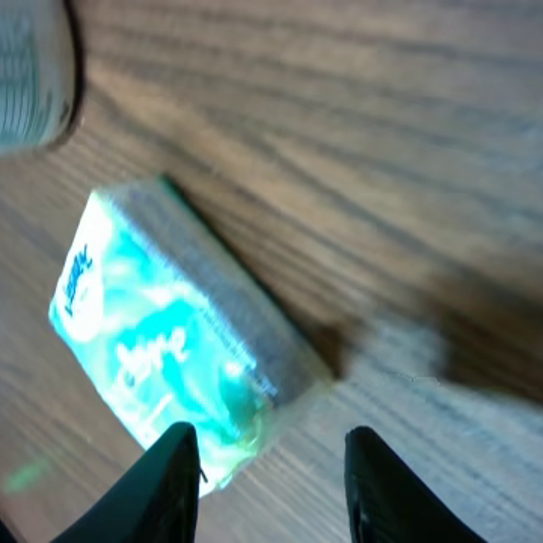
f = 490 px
claw alignment to the teal packet: 0.019 m to the left; 0.004 m up
the teal packet ahead of fingertips along the tool axis: 0.025 m
